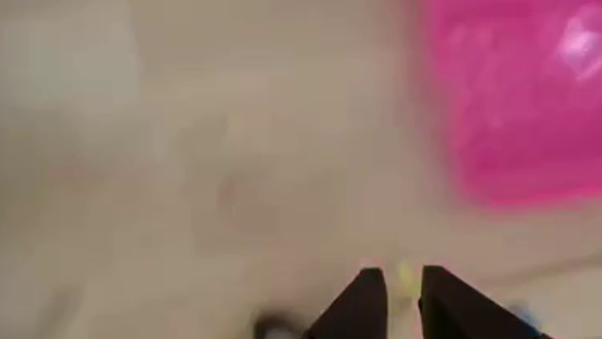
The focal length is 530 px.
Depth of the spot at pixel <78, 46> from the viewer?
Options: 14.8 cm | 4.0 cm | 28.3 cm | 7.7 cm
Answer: 28.3 cm
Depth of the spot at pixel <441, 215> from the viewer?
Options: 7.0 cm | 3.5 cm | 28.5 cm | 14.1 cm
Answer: 28.5 cm
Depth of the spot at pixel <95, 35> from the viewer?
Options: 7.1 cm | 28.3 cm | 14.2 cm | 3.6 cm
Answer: 28.3 cm
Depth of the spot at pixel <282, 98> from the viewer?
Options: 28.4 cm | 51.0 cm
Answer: 28.4 cm
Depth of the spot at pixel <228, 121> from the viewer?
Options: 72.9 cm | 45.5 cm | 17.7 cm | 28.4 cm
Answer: 28.4 cm
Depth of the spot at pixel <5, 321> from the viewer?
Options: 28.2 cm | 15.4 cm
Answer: 28.2 cm
